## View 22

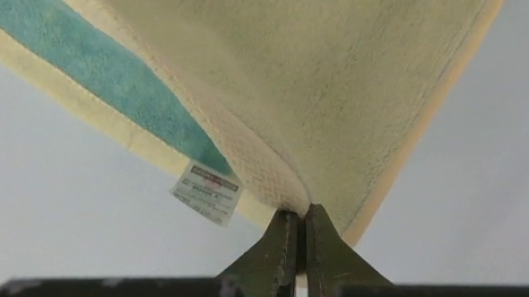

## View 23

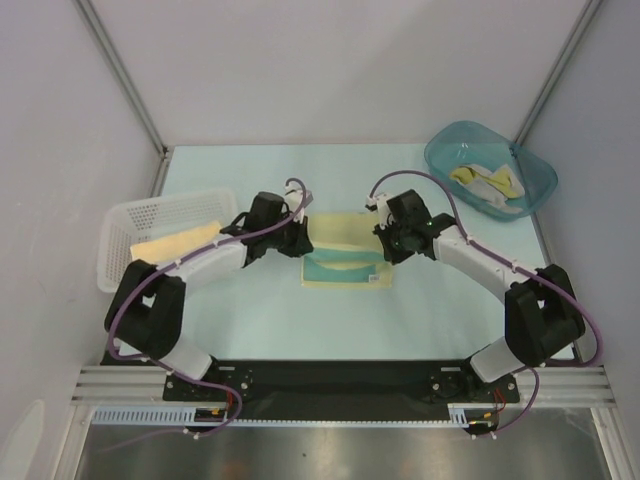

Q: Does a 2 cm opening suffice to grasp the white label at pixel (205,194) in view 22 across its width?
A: No
